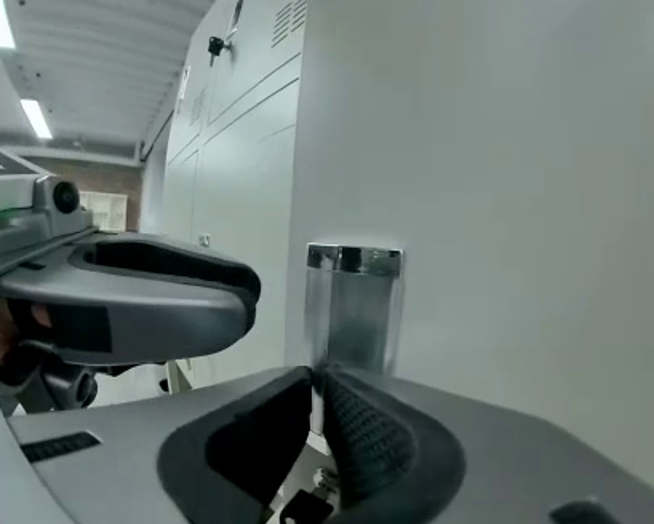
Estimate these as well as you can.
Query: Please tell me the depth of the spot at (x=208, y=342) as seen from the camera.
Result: 9.0 cm
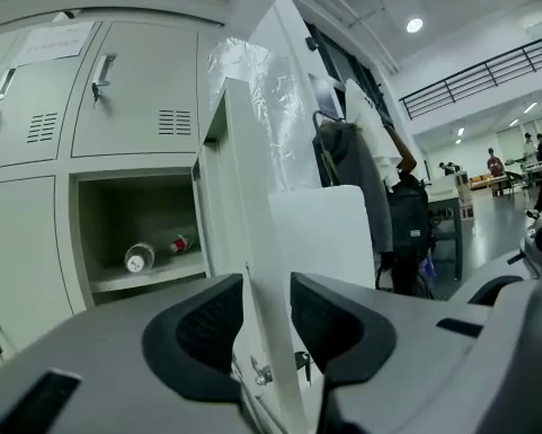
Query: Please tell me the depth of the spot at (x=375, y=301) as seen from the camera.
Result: 6.0 cm
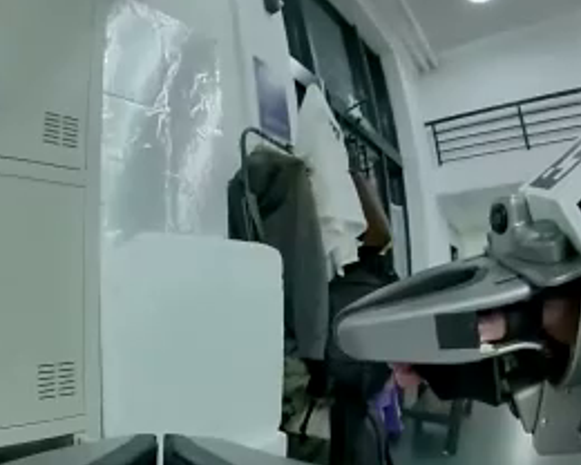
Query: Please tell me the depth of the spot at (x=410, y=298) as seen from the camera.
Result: 20.0 cm
